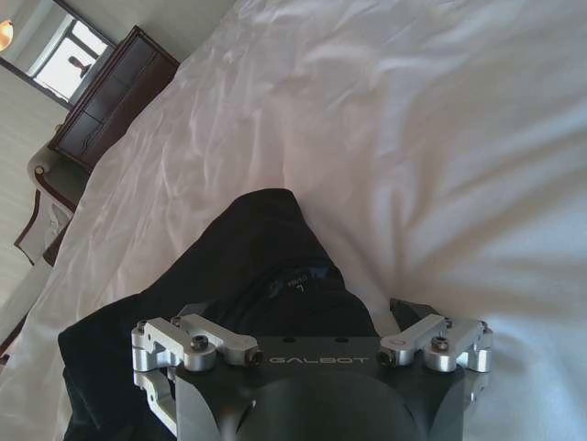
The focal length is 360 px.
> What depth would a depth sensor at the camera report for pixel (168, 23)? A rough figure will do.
122 in
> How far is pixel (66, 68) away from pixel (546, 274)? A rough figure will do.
145 in
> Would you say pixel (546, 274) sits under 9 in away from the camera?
yes
